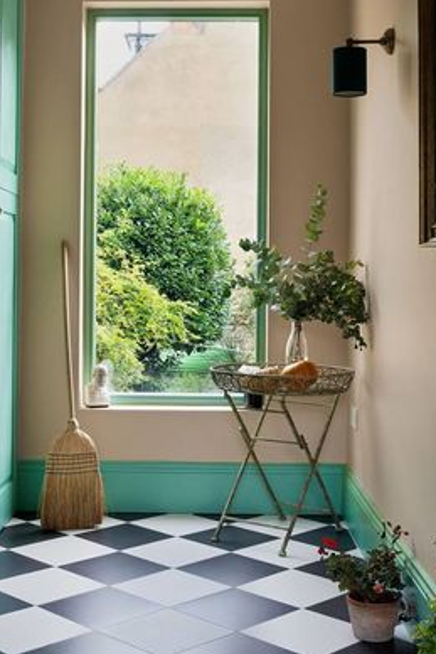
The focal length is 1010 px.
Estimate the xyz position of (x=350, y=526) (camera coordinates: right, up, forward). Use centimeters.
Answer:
(56, -84, 433)

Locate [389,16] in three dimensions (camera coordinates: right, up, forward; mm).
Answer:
(616, 1114, 3582)

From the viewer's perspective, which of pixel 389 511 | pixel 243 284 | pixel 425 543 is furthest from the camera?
pixel 243 284

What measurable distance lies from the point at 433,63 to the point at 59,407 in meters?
2.51

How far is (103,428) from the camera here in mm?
4623

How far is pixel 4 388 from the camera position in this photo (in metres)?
4.32

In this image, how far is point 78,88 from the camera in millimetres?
4586

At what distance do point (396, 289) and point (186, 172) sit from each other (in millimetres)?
1610

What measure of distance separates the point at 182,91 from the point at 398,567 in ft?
8.31

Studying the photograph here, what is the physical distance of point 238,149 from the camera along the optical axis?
472 cm

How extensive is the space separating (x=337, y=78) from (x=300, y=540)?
1863 millimetres

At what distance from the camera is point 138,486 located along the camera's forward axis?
463 centimetres

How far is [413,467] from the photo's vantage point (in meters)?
3.18

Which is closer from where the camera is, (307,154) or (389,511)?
(389,511)

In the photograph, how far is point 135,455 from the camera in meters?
4.63

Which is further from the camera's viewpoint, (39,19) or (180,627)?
(39,19)

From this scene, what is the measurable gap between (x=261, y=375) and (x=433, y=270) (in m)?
1.20

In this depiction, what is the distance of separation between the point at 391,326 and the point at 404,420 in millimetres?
380

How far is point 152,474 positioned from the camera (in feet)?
15.2

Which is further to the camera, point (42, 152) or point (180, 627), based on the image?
point (42, 152)

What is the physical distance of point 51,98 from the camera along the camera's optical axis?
15.0 feet

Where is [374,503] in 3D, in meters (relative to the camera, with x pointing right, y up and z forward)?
(0.59, -0.66, 3.88)

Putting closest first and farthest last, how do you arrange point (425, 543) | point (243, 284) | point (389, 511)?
1. point (425, 543)
2. point (389, 511)
3. point (243, 284)
